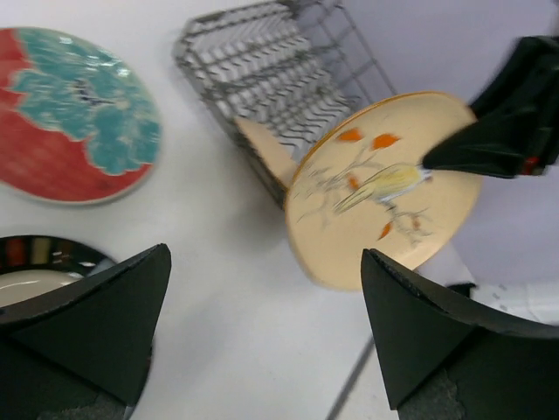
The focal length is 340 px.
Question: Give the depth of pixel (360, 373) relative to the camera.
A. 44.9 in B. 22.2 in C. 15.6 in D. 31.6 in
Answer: B.

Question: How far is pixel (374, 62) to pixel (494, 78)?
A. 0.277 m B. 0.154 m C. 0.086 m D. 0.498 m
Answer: D.

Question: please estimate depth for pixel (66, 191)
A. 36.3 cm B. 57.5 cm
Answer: A.

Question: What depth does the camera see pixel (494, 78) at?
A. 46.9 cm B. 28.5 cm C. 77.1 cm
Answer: B.

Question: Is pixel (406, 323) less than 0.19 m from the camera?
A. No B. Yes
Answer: B.

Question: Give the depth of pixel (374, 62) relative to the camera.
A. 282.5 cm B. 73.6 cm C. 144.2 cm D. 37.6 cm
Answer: B.

